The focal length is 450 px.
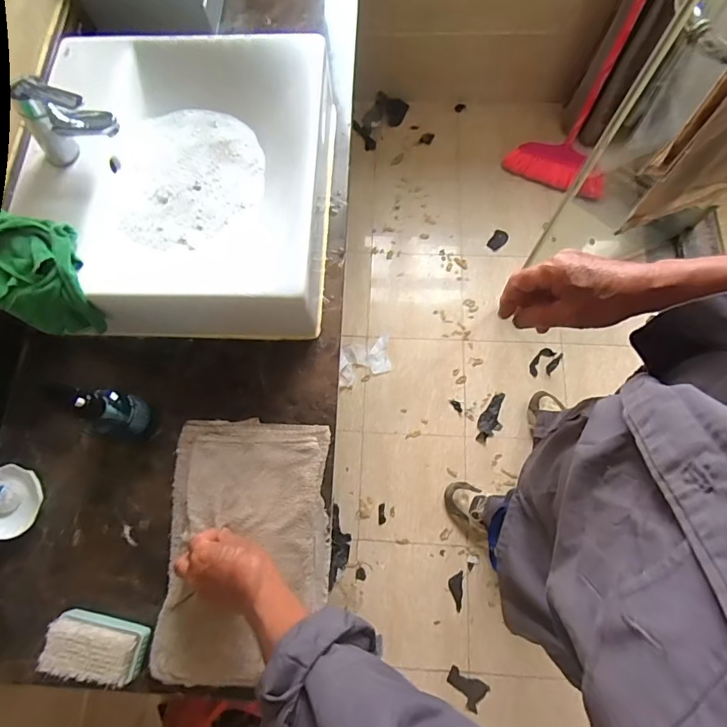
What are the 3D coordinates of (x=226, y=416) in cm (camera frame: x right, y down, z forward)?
(-21.0, 8.2, 69.3)

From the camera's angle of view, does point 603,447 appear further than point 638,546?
Yes

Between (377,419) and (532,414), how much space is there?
46.2 cm

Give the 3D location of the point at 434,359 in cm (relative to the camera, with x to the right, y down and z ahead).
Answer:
(22.5, -1.2, 143.0)

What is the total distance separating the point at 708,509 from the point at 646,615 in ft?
0.168

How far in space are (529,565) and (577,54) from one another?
1.686 meters

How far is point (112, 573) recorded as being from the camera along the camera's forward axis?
2.164 feet

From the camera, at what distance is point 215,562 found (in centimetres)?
53.1

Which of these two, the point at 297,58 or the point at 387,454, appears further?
the point at 387,454

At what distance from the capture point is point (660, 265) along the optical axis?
0.426m

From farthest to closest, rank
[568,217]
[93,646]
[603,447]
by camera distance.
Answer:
[568,217] > [93,646] > [603,447]

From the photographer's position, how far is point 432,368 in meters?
1.422

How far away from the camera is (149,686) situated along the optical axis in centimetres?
60.5

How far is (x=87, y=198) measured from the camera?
2.208 feet

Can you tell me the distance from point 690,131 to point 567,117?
1.002m

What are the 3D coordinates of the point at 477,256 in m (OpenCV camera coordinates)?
(0.380, -0.353, 1.500)

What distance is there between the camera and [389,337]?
4.750 ft

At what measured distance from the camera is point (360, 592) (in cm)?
127.9

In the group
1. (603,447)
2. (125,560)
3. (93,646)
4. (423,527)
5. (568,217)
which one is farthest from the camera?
(568,217)

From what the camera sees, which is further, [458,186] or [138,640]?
[458,186]

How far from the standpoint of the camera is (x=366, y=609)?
49.81 inches

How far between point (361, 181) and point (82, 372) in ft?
3.648

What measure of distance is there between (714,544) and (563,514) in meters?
0.147
